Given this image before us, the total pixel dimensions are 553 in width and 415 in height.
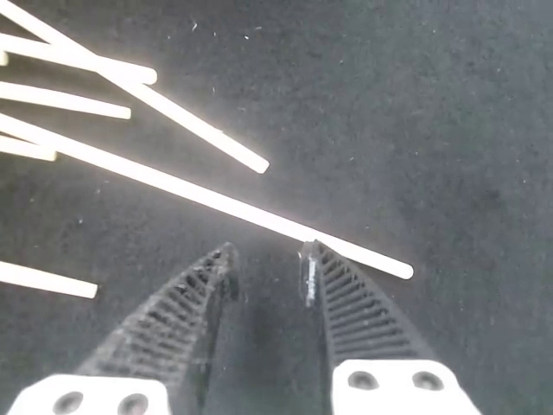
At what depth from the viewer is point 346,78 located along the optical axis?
0.171 m

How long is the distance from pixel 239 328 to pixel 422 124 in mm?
115

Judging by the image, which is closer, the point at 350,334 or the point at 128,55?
the point at 350,334

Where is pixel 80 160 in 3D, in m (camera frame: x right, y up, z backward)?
(-0.071, 0.016, -0.146)

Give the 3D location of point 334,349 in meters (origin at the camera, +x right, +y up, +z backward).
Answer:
(0.014, -0.033, -0.090)

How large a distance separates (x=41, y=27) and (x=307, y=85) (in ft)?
0.350

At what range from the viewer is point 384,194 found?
6.41 inches

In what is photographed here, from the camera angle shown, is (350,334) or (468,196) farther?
(468,196)

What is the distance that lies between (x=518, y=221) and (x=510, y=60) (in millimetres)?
78

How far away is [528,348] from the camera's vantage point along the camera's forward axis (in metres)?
0.161

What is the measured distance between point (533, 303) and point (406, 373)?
11.9cm

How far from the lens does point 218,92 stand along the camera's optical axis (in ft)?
0.523

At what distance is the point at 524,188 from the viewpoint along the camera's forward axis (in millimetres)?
175

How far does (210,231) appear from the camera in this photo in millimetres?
148

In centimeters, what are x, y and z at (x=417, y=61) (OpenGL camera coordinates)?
(6.6, 6.4, -17.8)

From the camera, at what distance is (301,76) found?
0.548 ft

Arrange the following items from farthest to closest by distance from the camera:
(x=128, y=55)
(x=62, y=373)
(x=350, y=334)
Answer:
(x=128, y=55) > (x=62, y=373) > (x=350, y=334)

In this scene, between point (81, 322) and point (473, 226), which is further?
point (473, 226)

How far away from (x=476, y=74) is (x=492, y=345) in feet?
0.391

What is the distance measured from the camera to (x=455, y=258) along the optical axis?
0.163 meters

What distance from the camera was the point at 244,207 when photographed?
0.152 metres

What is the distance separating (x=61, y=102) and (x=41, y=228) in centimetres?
4.8

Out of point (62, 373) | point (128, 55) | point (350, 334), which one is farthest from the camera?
point (128, 55)
